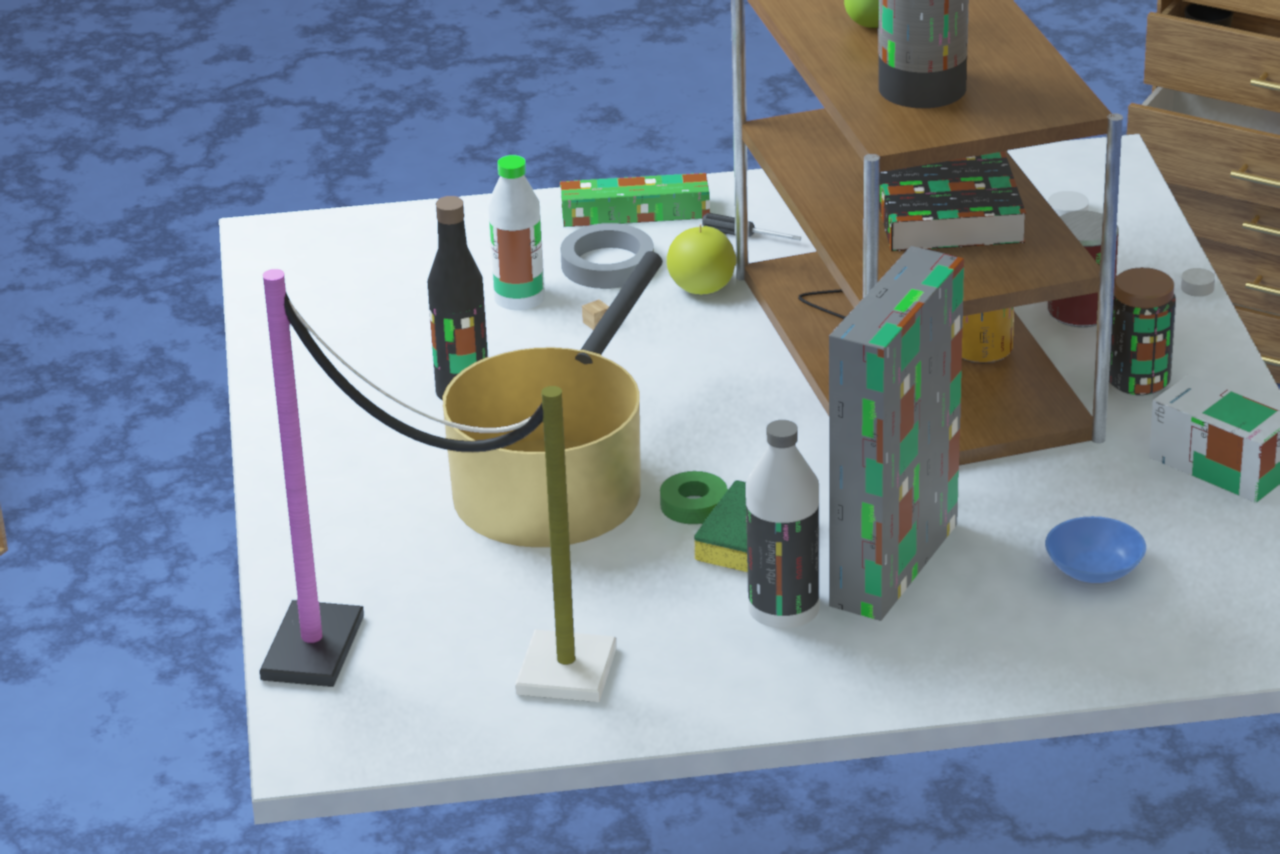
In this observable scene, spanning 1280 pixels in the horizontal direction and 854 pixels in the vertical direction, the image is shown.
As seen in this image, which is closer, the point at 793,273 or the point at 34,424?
the point at 793,273

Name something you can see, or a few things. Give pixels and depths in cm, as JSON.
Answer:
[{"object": "bottle", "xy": [516, 239], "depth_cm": 369.7}]

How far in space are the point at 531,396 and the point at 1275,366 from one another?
2000mm

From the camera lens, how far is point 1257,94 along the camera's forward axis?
488.2cm

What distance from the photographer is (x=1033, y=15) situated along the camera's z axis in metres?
6.280

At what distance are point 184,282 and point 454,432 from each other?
90.46 inches

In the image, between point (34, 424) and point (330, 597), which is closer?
point (330, 597)

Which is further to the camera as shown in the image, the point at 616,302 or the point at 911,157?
the point at 616,302

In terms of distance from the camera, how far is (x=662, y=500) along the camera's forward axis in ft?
11.144

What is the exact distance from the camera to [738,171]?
3.710 m

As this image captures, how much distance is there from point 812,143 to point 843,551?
0.599m

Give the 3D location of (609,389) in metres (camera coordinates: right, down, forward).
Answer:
(-0.031, -0.039, 3.454)

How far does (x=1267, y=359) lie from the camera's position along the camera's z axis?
5.123 metres

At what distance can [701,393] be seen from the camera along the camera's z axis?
359.1 cm

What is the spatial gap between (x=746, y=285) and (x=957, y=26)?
1.914 ft

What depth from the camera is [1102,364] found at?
3434 mm

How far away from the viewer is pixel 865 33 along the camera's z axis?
3.454 m

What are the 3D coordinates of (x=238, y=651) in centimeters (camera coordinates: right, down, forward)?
(-56.3, 31.5, 469.6)
